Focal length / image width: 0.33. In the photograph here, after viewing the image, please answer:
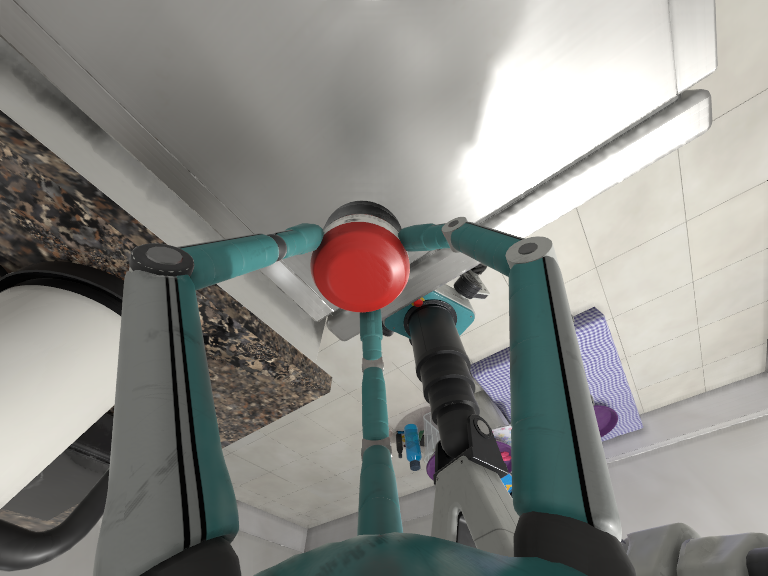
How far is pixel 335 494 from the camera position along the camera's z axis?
2.628m

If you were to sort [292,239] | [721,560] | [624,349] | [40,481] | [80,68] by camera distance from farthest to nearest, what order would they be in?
[624,349] > [40,481] > [80,68] > [721,560] > [292,239]

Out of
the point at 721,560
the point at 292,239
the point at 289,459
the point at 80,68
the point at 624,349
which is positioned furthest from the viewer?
the point at 289,459

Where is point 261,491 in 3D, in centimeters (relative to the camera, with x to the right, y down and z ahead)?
(-113.6, 188.7, 255.1)

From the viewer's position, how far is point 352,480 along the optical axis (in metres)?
2.489

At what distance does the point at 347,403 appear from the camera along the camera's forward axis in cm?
189.8

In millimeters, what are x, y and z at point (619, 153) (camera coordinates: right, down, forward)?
(274, -156, 320)

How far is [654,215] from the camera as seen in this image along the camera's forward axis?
1.244m

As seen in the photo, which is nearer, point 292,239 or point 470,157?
point 292,239

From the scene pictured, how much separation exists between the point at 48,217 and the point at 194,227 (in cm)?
12.7

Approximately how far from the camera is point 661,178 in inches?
45.60

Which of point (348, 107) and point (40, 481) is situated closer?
point (348, 107)

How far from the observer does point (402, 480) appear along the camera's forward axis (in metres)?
2.517

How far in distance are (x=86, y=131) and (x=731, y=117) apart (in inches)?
73.83

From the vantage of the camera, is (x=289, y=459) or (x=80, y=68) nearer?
(x=80, y=68)

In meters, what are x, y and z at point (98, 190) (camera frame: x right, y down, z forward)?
(-0.301, -0.103, 0.290)

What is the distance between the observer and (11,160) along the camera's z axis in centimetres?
24.8

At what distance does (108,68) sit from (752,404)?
3199 millimetres

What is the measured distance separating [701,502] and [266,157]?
9.215ft

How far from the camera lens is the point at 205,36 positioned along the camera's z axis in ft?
0.829

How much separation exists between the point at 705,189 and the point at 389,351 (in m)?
1.642

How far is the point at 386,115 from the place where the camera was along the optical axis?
28.9 centimetres

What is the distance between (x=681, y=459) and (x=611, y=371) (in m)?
0.864
